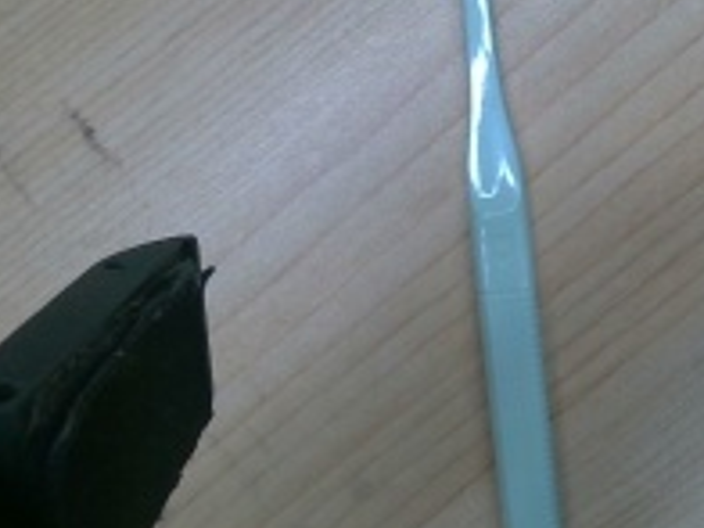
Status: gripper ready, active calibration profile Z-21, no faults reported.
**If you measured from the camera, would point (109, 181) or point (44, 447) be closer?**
point (44, 447)

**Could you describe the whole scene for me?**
A long, slim, shiny pale blue-green object, like a handle, lies on a light wooden surface on the right, narrowing toward the top and running out of view at both ends. A dark, angular piece, probably a finger of the gripper, pokes in from the lower left. There is a small dark mark on the wood near the upper left.

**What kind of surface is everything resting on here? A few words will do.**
Light wood with visible grain

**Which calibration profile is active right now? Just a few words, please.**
Profile Z-21

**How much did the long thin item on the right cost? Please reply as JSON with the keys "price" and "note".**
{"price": null, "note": "The photo can't show what it cost, so I can't tell."}

